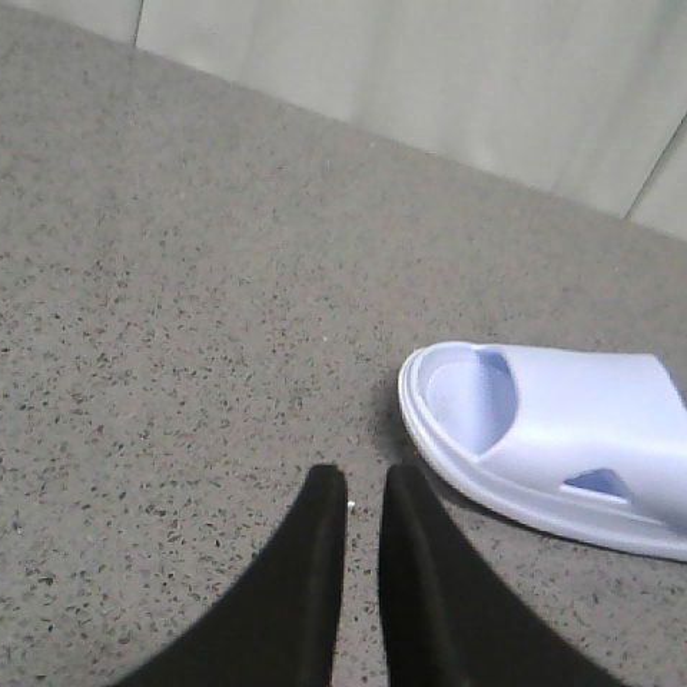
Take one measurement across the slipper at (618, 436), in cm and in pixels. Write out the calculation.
Physical size ~ 9.2 cm
Endpoints: (601, 545), (631, 355)
Size in pixels = sqrt((631 - 601)**2 + (545 - 355)**2) = 192 px
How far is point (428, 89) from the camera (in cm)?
57.5
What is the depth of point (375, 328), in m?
0.384
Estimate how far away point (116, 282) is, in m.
0.341
